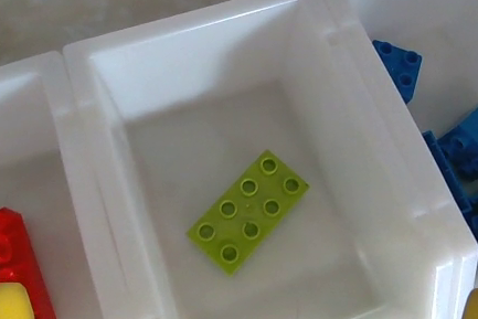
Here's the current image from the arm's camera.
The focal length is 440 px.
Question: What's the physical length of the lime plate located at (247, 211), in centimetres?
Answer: 6.3 cm.

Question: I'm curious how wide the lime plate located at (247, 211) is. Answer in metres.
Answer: 0.031 m.

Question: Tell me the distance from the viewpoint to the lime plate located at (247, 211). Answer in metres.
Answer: 0.225 m.

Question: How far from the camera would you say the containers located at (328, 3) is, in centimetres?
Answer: 20.3 cm.

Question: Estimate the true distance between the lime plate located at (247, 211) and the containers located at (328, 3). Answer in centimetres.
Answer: 10.9 cm.

